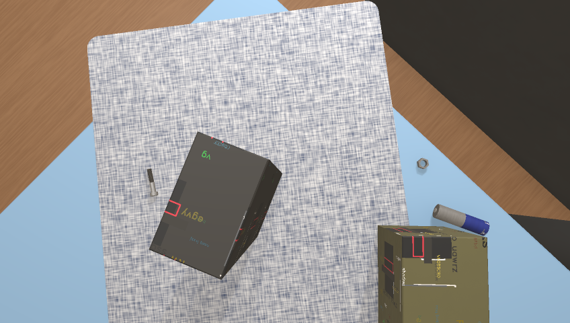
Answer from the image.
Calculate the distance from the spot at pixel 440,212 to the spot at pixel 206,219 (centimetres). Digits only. 24.8
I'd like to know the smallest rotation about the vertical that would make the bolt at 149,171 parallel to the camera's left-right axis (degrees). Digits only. 77
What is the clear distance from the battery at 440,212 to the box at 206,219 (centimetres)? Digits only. 15.3
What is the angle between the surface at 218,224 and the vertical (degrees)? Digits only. 90
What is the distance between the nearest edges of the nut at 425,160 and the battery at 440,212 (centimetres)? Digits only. 3.6
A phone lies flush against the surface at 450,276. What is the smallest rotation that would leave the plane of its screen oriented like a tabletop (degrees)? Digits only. 0
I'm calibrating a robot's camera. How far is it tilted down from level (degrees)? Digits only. 85
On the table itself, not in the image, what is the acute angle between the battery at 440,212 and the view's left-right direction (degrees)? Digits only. 20
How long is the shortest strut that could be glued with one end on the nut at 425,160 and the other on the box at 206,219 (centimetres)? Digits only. 13.6
